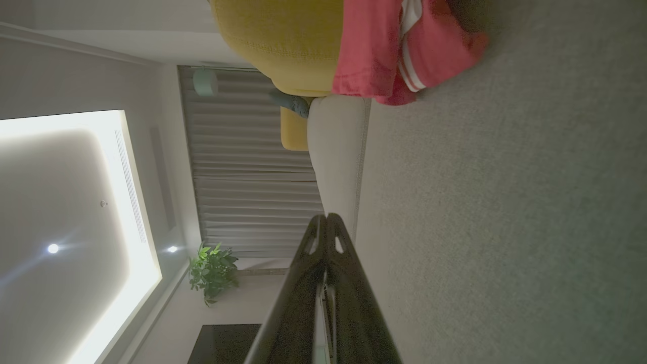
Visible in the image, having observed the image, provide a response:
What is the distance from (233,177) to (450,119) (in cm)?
406.0

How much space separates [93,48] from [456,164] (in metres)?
3.146

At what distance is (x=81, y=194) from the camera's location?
2.170 metres

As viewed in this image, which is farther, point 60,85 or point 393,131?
point 60,85

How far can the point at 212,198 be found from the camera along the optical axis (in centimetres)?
398.4

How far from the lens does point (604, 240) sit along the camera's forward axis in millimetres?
93

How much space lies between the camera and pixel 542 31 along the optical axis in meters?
0.113

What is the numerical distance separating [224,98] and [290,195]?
173.8 centimetres

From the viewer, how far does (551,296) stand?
113 millimetres

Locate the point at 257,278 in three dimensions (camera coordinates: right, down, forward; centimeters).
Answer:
(-102.2, 118.0, 382.3)

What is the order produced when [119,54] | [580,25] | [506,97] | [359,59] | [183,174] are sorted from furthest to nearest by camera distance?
1. [183,174]
2. [119,54]
3. [359,59]
4. [506,97]
5. [580,25]

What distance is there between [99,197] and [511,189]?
3.219 meters

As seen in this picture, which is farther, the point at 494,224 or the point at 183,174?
the point at 183,174

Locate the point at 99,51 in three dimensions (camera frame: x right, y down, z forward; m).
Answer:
(-2.028, -1.361, 2.146)

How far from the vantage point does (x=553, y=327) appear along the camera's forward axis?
0.112 metres

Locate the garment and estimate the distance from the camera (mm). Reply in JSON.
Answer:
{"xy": [394, 46], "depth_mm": 158}

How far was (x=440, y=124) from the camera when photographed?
0.191m

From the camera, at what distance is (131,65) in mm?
2754
